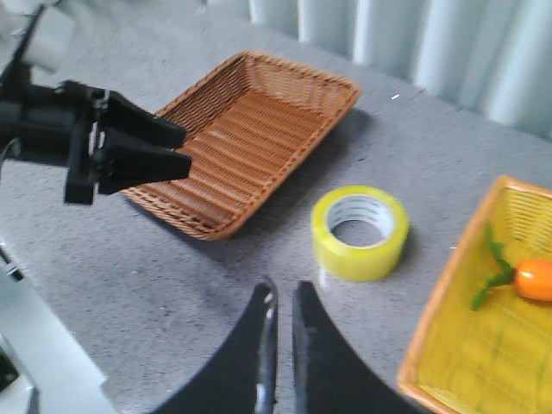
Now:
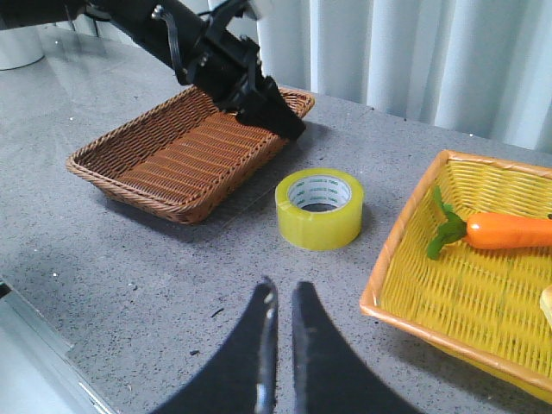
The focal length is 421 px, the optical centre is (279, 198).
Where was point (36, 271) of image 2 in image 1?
[70, 284]
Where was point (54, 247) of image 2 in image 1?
[86, 256]
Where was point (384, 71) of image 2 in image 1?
[439, 51]
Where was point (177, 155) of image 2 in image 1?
[208, 149]
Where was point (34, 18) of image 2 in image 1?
moved
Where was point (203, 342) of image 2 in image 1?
hidden
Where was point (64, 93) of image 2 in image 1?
[87, 53]
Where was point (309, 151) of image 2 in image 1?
[348, 147]
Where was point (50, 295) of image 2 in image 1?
[84, 315]
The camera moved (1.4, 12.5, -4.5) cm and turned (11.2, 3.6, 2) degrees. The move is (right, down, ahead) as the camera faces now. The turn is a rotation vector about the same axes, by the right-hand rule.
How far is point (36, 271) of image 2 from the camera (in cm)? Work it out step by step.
Same point in image 1: (70, 284)
Lens distortion: small
Without the rotation = (70, 284) rotated by (-11.2, -3.6, -2) degrees = (26, 388)
Parallax in y = 388 − 271 = 117 px
Pixels from centre = 388 − 198 = 190 px
Depth = (focal length × move down − pixels from centre × move ahead) / parallax = (421 × 12.5 − 190 × (-4.5)) / 117 = (5262.5 − (-855)) / 117 = 6117.5 / 117 = 52.3 cm
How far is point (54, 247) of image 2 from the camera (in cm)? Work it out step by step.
Same point in image 1: (86, 256)
Lens distortion: small
Without the rotation = (86, 256) rotated by (-11.2, -3.6, -2) degrees = (46, 355)
Parallax in y = 355 − 247 = 108 px
Pixels from centre = 355 − 198 = 157 px
Depth = (focal length × move down − pixels from centre × move ahead) / parallax = (421 × 12.5 − 157 × (-4.5)) / 108 = (5262.5 − (-706.5)) / 108 = 5969 / 108 = 55.3 cm
